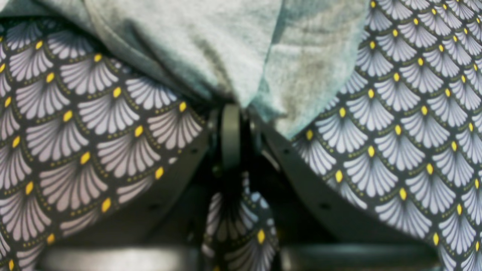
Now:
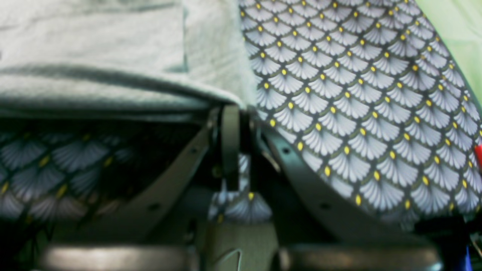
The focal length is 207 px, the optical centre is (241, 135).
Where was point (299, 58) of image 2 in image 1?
[456, 145]
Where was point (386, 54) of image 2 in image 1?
out of view
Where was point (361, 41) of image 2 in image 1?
out of view
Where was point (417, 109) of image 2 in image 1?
out of view
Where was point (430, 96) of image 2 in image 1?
out of view
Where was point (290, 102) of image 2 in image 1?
[437, 233]
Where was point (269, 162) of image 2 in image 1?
on the gripper
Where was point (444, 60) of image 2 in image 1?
out of view
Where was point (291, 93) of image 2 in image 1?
[440, 216]
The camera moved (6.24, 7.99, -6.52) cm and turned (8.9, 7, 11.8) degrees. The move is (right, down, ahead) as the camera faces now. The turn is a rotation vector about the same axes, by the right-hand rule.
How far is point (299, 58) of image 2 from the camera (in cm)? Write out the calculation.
Match in image 1: (456, 145)
Lens distortion: small
Corrected for the turn = (456, 145) rotated by (-8.9, -7, -11.8) degrees = (411, 137)
Shift in x = 411 − 299 = 112 px
Pixels from centre = 411 − 241 = 170 px
Depth = (focal length × move right − pixels from centre × move ahead) ÷ shift = (207 × 6.24 − 170 × (-6.52)) ÷ 112 = (1291.68 − (-1108.4)) ÷ 112 = 2400.08 ÷ 112 = 21.4 cm
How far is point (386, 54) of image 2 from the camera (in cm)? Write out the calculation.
Match in image 1: out of view, so can't triangulate
Estimated depth ≈ 22.8 cm
